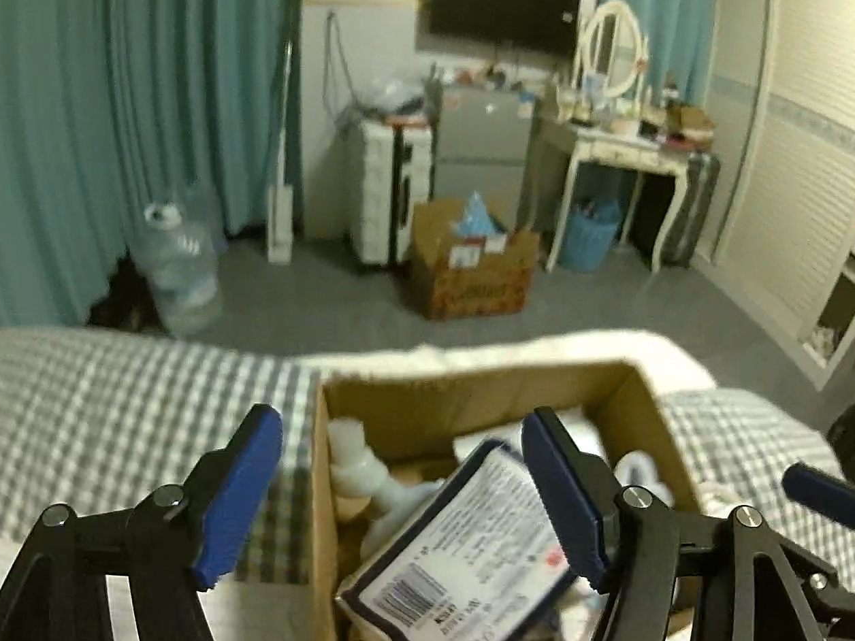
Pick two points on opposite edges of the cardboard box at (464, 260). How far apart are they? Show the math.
Physical size ≈ 46.9 cm
Endpoints: (411, 257), (535, 264)
Size in the image = √((535 - 411)² + (264 - 257)²) = 124 px
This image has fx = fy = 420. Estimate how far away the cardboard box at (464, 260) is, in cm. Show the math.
Distance from the camera = focal length × physical size / size in the image = 420 × 46.9 / 124 = 158.9 cm
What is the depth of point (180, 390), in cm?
32.0
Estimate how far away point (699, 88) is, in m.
1.748
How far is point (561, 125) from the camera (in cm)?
162.4
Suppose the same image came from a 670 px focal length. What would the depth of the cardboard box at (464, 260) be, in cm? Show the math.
Distance from the camera = focal length × physical size / size in the image = 670 × 46.9 / 124 = 253.4 cm
